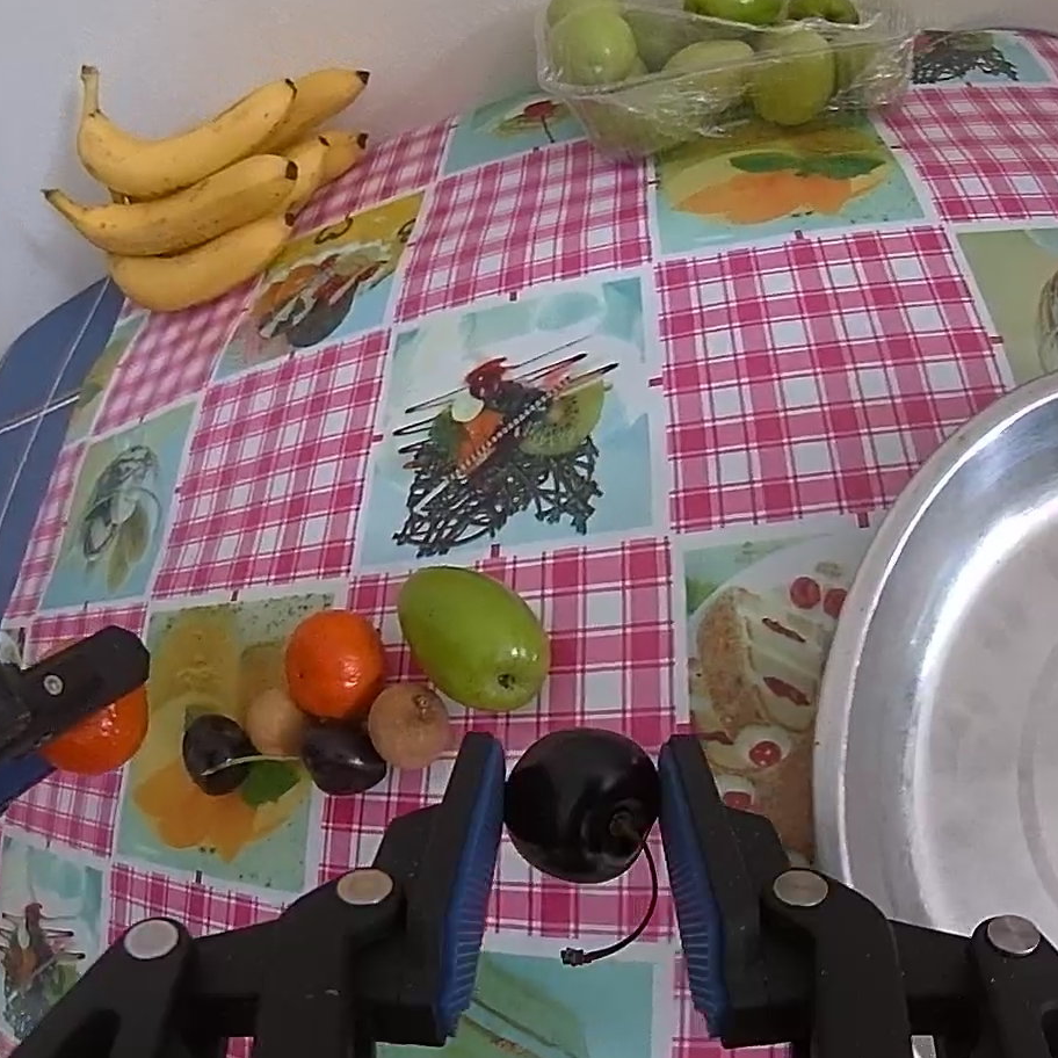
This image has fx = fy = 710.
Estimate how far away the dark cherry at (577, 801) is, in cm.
12.5
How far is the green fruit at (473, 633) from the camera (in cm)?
21.8
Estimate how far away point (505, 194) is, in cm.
34.0
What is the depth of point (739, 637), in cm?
20.8
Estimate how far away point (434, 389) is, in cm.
29.1
